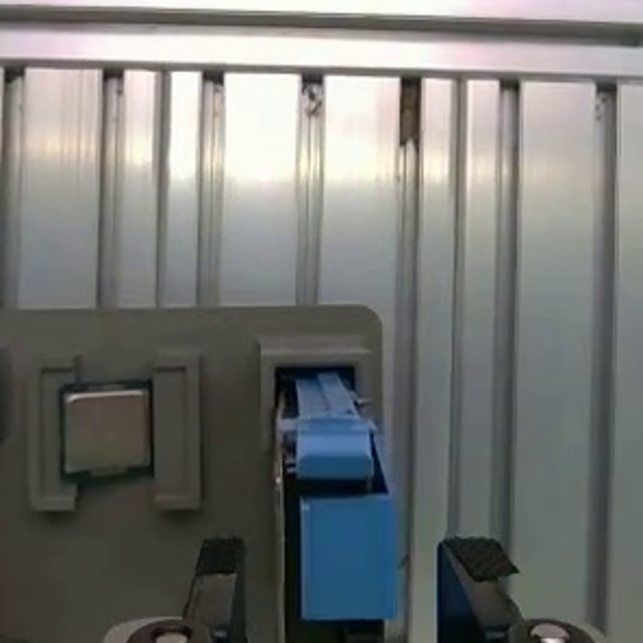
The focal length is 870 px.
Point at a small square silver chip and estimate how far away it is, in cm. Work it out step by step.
Pixel: (105, 426)
Edge pixels: (107, 387), (107, 474)
Size in the image = 474 - 387 = 87 px
Real size ≈ 3.3 cm
Depth = focal length × real size / size in the image = 870 × 3.3 / 87 = 33.0 cm
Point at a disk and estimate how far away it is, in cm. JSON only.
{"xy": [337, 515], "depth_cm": 18.6}
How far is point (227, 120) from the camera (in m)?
0.348
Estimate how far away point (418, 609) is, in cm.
34.6
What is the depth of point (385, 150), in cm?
35.0
